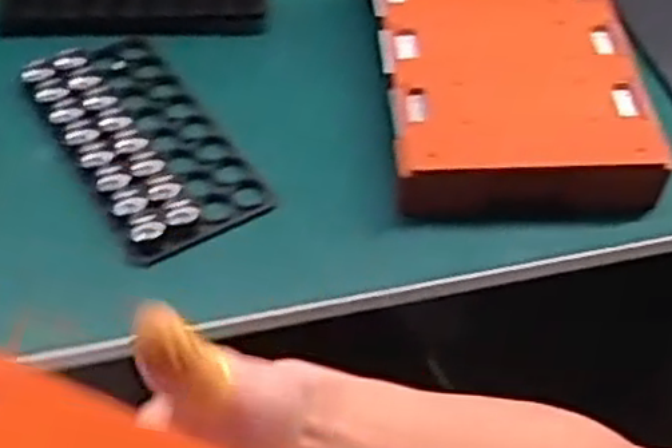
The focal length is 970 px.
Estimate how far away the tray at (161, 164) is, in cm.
64.5
